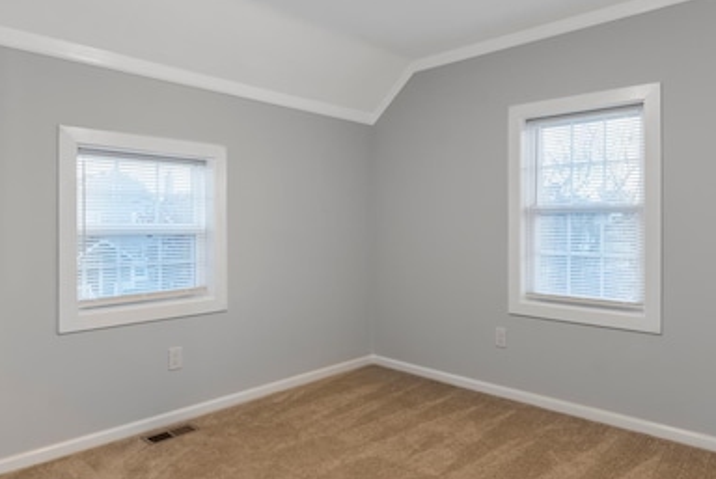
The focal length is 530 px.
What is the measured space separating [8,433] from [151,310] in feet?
3.02

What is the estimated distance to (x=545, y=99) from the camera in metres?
3.44

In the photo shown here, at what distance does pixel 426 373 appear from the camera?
4.14 metres

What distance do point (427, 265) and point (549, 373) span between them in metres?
1.20

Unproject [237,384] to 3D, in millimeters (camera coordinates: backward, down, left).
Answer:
(-3611, 1000, 824)

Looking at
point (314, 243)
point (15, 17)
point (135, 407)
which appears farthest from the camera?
point (314, 243)

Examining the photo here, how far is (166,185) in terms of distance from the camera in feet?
10.9

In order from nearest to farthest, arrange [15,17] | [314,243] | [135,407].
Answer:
[15,17], [135,407], [314,243]

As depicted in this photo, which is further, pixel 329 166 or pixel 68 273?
pixel 329 166

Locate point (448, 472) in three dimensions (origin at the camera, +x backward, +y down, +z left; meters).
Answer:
(-2.60, 1.16, -0.45)

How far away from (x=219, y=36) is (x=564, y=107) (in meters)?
2.16

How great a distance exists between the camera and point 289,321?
3951mm

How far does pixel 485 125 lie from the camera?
376 centimetres

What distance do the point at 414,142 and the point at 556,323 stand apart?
175cm

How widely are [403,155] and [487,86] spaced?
2.86 feet

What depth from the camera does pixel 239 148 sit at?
11.9ft

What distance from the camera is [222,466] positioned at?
8.76 feet

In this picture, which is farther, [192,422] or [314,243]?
[314,243]

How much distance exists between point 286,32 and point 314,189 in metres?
1.17

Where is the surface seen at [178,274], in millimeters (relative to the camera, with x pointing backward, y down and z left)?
(-3406, 231, 1156)

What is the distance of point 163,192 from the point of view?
3.32 m

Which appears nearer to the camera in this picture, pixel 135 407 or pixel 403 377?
pixel 135 407

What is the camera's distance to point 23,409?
2673 millimetres
